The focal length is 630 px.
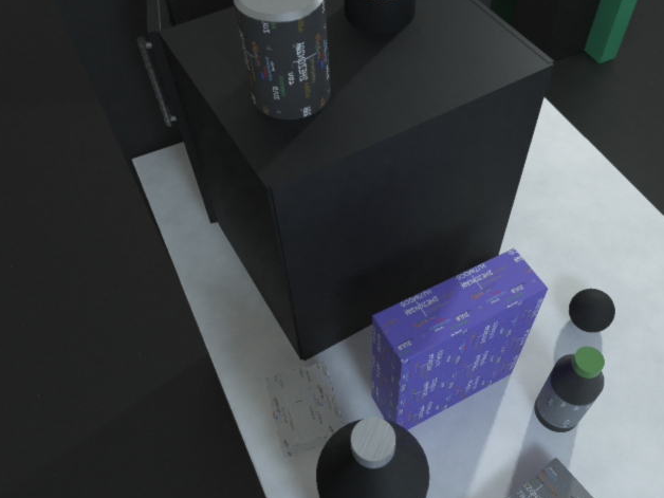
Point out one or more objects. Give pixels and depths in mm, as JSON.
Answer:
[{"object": "can", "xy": [284, 45], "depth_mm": 513}, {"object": "bottle", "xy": [372, 469], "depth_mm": 430}, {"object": "box", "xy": [453, 338], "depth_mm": 592}]

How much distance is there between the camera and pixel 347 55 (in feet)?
2.080

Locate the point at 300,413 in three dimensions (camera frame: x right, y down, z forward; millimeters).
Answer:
(-35, 190, 728)

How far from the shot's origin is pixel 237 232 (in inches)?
31.49

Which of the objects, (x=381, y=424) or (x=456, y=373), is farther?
(x=456, y=373)

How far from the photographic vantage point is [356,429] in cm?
42.8

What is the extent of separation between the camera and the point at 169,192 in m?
0.977

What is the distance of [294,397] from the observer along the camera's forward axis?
741mm

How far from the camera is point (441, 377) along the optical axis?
660 millimetres

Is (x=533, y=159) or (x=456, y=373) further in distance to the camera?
(x=533, y=159)

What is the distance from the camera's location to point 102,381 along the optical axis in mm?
1610

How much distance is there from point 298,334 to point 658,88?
6.406ft

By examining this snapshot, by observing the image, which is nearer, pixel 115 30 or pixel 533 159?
pixel 115 30

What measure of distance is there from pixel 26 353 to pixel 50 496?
0.388 m

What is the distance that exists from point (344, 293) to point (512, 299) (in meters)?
0.201

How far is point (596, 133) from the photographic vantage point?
2.035m

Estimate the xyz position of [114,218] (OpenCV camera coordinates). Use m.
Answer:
(-0.646, -0.091, 1.917)

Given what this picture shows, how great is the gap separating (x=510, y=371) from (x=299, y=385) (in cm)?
25.7
